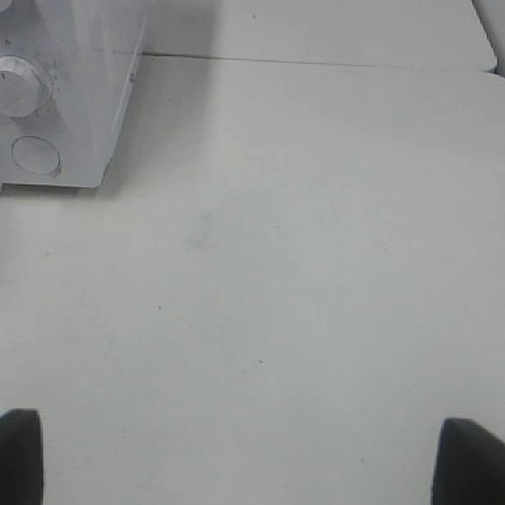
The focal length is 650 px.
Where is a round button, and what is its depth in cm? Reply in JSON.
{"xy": [34, 156], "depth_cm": 50.0}
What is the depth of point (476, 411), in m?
0.41
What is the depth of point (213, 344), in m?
0.44
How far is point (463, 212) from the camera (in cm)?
53.4
